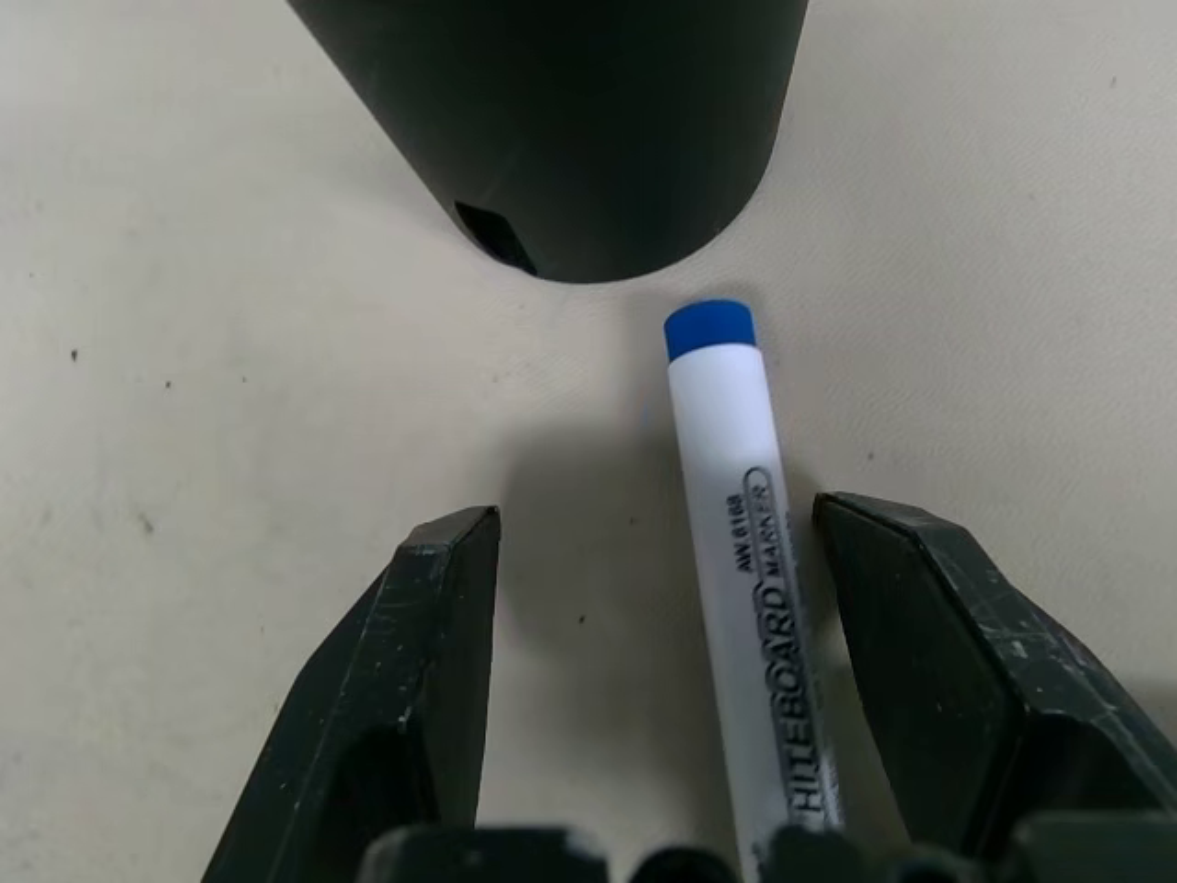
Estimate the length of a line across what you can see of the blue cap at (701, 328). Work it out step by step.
True span: about 1.3 cm
Opposite edges: (664, 336), (751, 318)
Apparent span = sqrt((751 - 664)^2 + (336 - 318)^2) = 89 px
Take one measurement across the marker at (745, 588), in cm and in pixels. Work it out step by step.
True span: about 1.3 cm
Opposite edges: (702, 596), (796, 581)
Apparent span = sqrt((796 - 702)^2 + (596 - 581)^2) = 95 px
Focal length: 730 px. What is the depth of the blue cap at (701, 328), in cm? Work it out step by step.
Depth = focal length * true span / apparent span = 730 * 1.3 / 89 = 10.7 cm
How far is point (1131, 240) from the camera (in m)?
0.110
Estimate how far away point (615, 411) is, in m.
0.115
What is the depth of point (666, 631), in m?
0.104
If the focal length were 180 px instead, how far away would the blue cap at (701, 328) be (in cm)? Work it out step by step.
Depth = focal length * true span / apparent span = 180 * 1.3 / 89 = 2.6 cm
